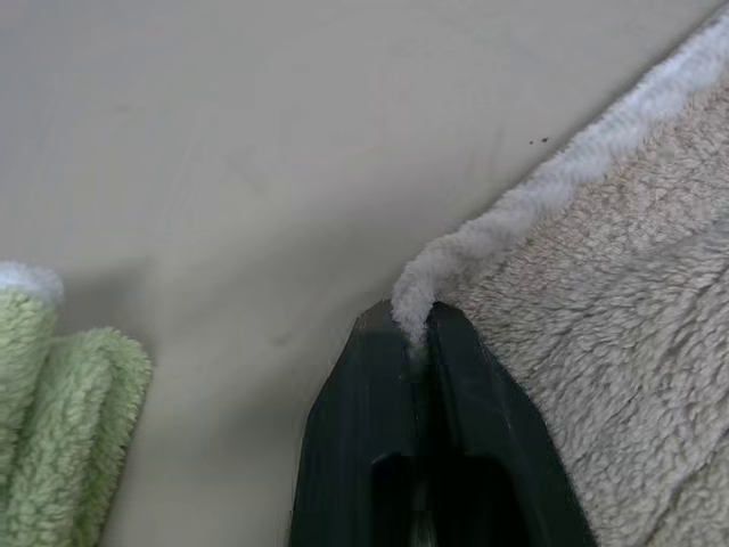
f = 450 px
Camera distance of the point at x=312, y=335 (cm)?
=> 10.7 cm.
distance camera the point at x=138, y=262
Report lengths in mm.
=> 137 mm.
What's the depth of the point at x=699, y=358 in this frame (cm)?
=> 7.2 cm.
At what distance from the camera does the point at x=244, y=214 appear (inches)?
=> 5.2 in.
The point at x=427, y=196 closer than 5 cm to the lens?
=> No.
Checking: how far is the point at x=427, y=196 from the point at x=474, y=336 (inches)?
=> 2.0 in.
